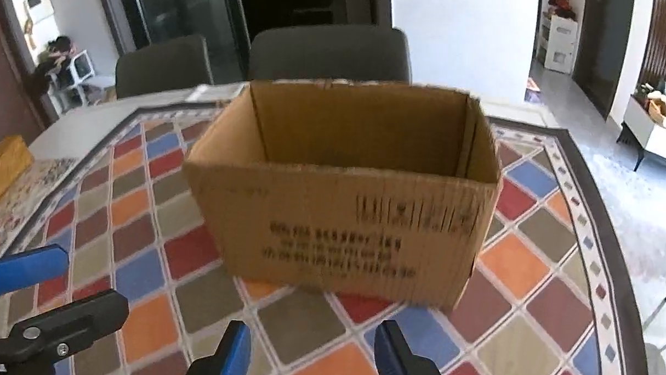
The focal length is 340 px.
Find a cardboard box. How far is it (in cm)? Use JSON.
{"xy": [366, 190], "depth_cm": 20.6}
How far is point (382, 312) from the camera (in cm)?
30.3
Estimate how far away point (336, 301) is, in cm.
31.7
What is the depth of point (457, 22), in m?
1.035
